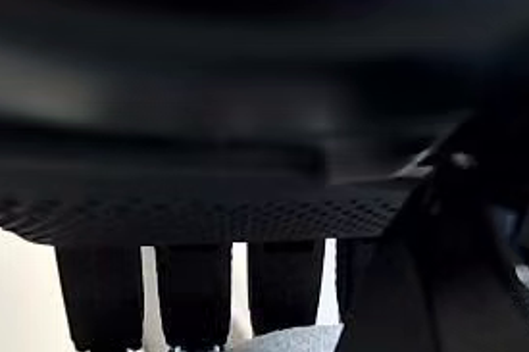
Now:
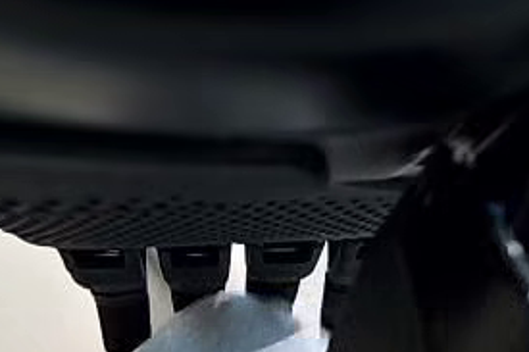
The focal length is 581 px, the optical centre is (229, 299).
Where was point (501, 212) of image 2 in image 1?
on the gripper
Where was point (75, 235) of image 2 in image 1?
on the gripper
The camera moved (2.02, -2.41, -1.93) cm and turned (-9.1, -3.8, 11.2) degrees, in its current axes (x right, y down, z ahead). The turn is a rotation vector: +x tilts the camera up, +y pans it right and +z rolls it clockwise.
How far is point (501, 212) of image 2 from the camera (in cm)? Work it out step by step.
In image 1: it moves with the camera, so can't triangulate
Estimated depth ≈ 6.1 cm
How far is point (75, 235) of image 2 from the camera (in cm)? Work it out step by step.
In image 1: it moves with the camera, so can't triangulate
Estimated depth ≈ 9.2 cm
